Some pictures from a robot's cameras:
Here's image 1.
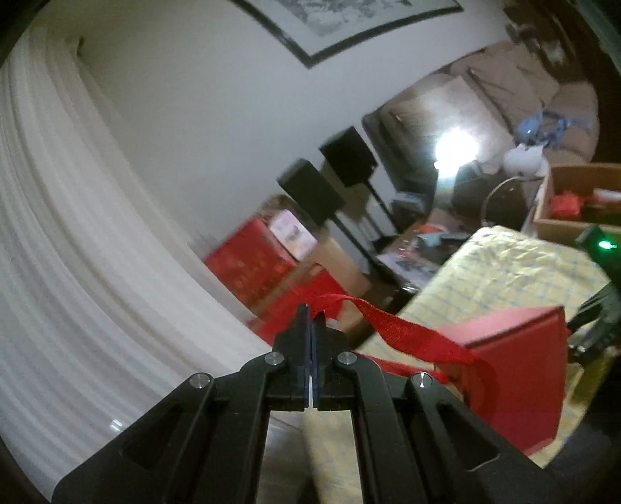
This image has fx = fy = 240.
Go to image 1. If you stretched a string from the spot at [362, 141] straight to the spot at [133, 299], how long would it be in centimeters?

About 99.6 cm apart.

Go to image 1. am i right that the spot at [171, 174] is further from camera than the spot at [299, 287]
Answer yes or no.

yes

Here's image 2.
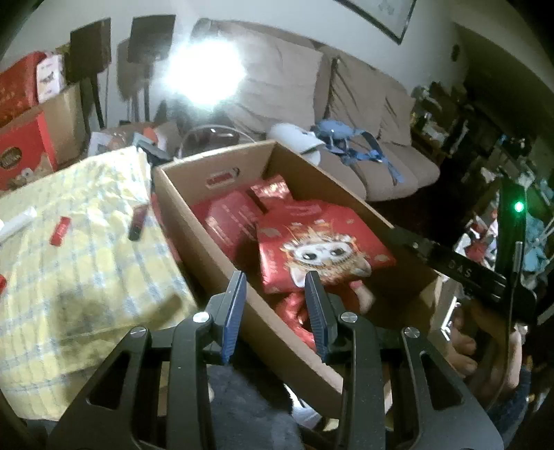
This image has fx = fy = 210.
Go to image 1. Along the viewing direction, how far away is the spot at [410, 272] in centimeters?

Roughly 73.7 cm.

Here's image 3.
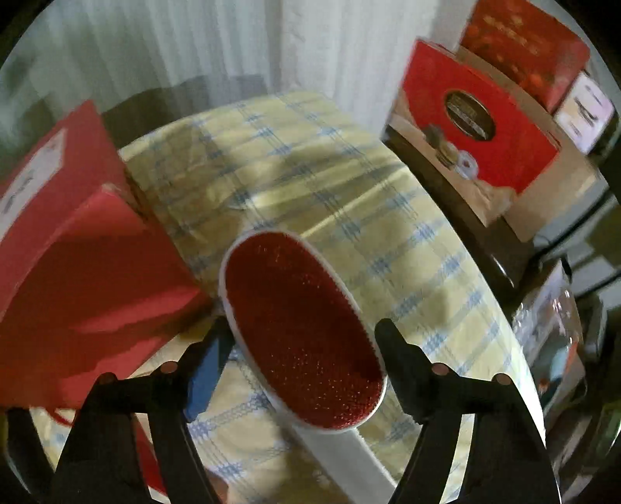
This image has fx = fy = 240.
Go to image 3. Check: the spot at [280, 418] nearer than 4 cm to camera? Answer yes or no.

no

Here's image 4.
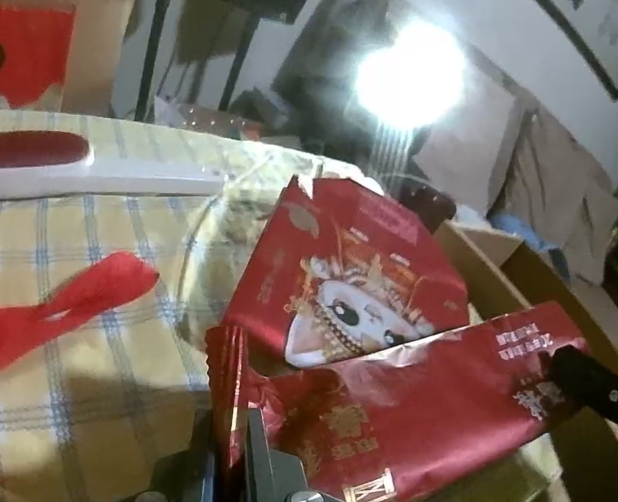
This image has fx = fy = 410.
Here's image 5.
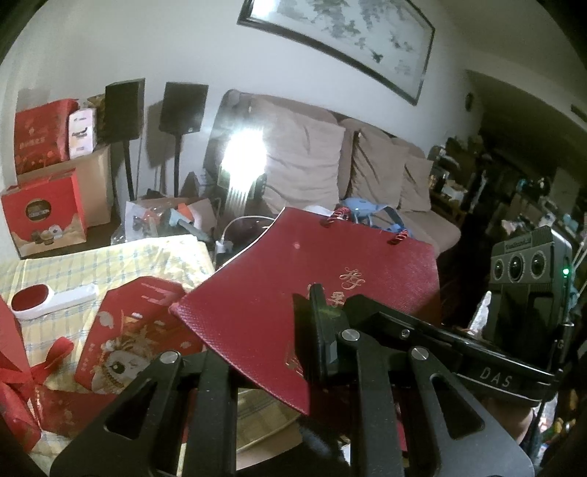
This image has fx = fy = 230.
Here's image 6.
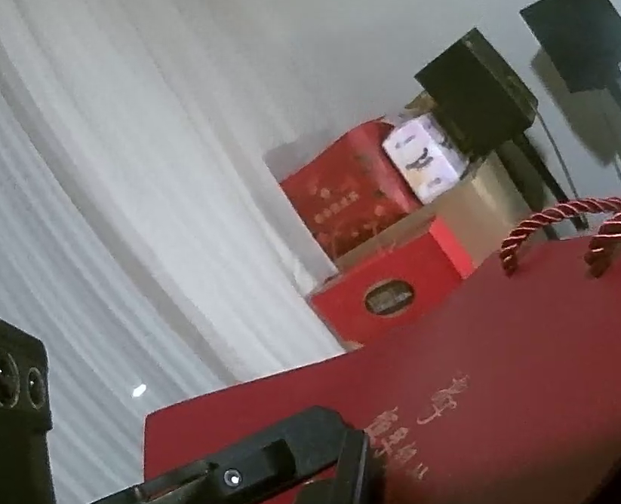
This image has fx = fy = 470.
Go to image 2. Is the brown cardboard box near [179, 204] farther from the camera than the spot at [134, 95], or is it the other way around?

The spot at [134, 95], by depth.

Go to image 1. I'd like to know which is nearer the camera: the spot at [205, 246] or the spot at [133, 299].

It looks like the spot at [133, 299] is nearer.

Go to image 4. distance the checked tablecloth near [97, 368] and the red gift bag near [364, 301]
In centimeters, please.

I get 14.3 cm.

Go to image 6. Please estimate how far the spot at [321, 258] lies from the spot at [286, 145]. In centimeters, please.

Somewhere around 35.8 cm.

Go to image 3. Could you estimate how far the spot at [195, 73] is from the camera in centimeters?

It's roughly 27.5 cm from the lens.

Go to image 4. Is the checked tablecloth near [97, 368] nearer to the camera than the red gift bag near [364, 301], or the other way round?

The checked tablecloth is nearer the lens.

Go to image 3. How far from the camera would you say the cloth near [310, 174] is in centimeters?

About 16.0 cm.

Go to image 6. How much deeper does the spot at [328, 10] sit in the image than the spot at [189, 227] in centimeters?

That's about 39.3 cm.

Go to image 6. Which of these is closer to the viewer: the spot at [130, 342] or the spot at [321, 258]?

The spot at [130, 342] is closer.

